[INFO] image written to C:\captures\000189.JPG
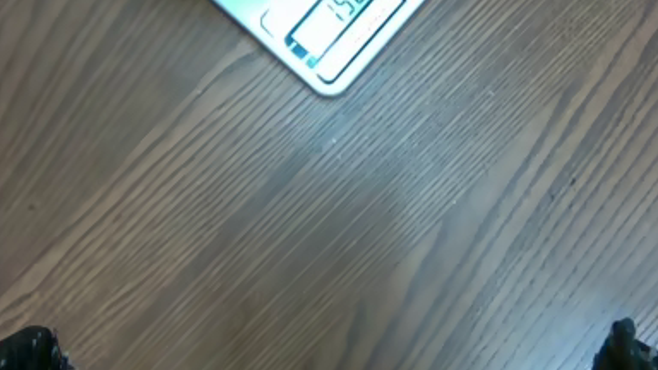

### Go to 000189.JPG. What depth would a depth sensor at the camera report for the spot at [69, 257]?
About 34.4 centimeters.

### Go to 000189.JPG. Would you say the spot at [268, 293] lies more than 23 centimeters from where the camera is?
Yep.

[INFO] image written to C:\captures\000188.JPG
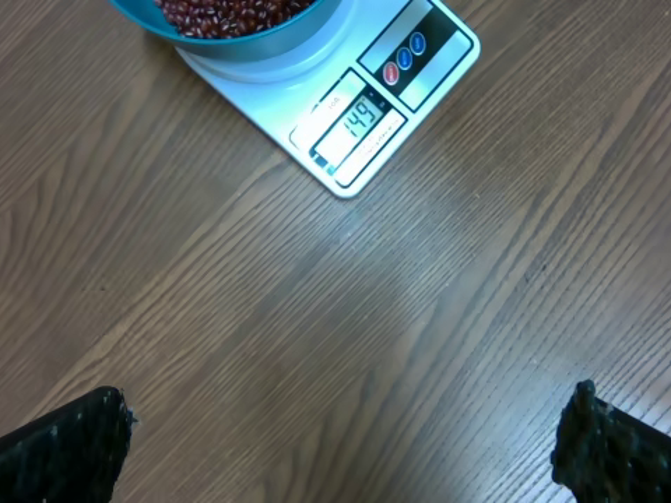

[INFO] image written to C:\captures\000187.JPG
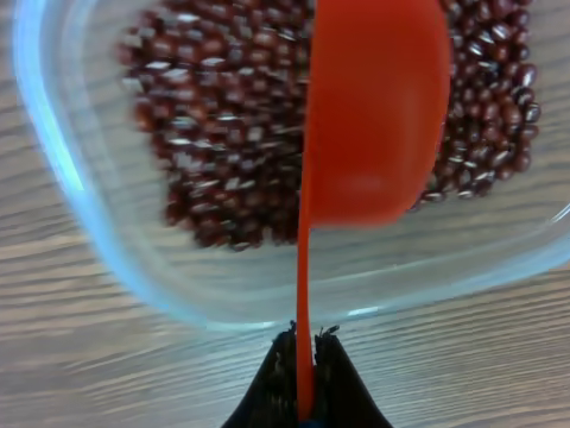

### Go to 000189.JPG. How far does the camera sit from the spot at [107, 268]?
About 34.2 centimeters.

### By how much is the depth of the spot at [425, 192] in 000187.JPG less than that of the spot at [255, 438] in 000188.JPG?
18.9 centimeters.

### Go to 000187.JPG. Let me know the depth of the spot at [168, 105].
About 13.0 centimeters.

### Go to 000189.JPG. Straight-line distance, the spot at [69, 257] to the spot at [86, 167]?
About 5.7 centimeters.

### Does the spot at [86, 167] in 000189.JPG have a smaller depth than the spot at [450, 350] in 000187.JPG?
Nope.

